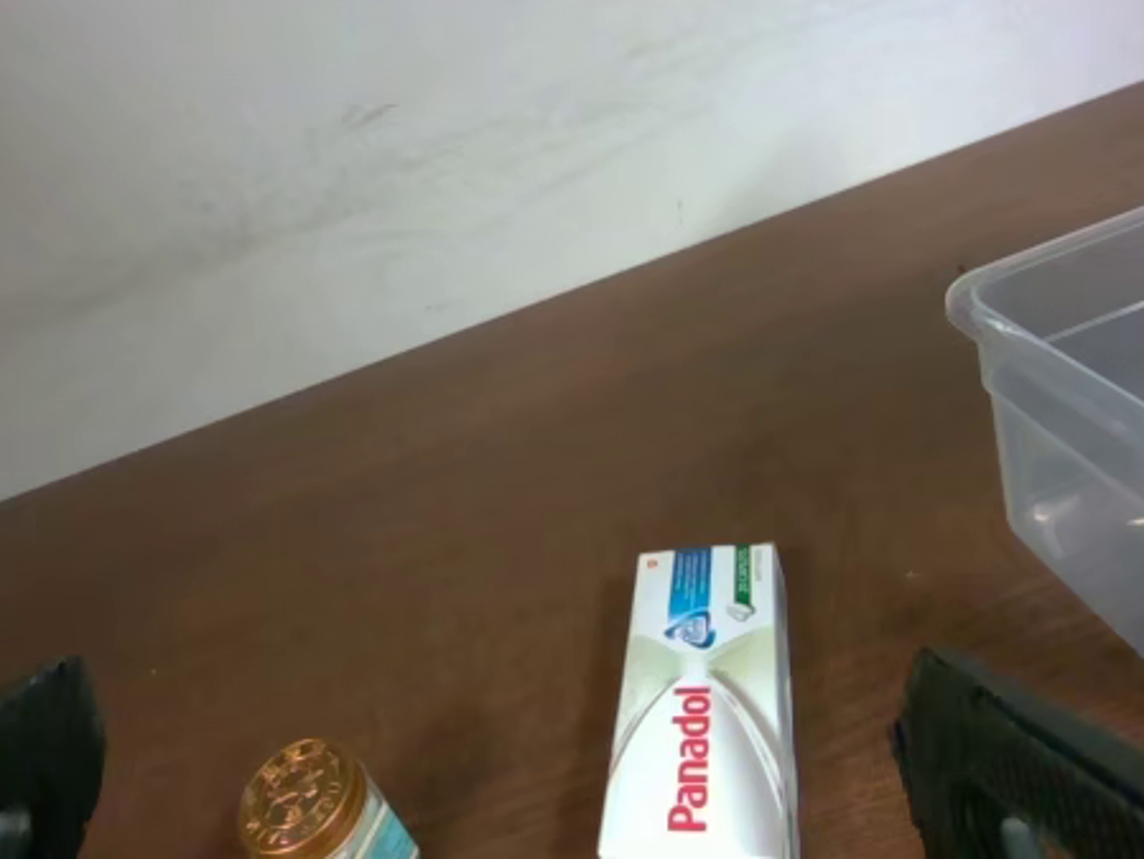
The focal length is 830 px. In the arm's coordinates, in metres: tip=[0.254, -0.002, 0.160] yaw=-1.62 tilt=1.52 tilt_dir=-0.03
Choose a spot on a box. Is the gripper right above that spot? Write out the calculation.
Box: pixel (699, 778)
Where the gripper would land: below the image
Gap right in the image ≈ 0.009 m
Gap up in the image ≈ 0.086 m
Image right, in the arm's axes = (cos(yaw), sin(yaw)) = (cos(-1.62), sin(-1.62)) = (-0.049, -0.999)
Image up, in the arm's axes = (-sin(yaw), cos(yaw)) = (0.999, -0.049)
Move = gap right × image right + gap up × image up = 0.009 × (-0.049, -0.999) + 0.086 × (0.999, -0.049) = (0.085, -0.013) m
Goal = tip + move = (0.254, -0.002) + (0.085, -0.013) = (0.339, -0.015) m
Distance to move = √(0.085² + (-0.013)²) = 0.086 m
Lined up (within 0.02 m)? 0.086 ≥ 0.02, so no
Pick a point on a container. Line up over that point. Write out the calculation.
Container: pixel (1142, 324)
Where the gripper would land: below the image
Gap right in the image ≈ 0.193 m
Gap up in the image ≈ 0.192 m
Image right, in the arm's axes = (cos(yaw), sin(yaw)) = (cos(-1.62), sin(-1.62)) = (-0.049, -0.999)
Image up, in the arm's axes = (-sin(yaw), cos(yaw)) = (0.999, -0.049)
Move = gap right × image right + gap up × image up = 0.193 × (-0.049, -0.999) + 0.192 × (0.999, -0.049) = (0.182, -0.202) m
Goal = tip + move = (0.254, -0.002) + (0.182, -0.202) = (0.436, -0.204) m
Distance to move = √(0.182² + (-0.202)²) = 0.272 m
Already lined up (within 0.02 m)? 0.272 ≥ 0.02, so no
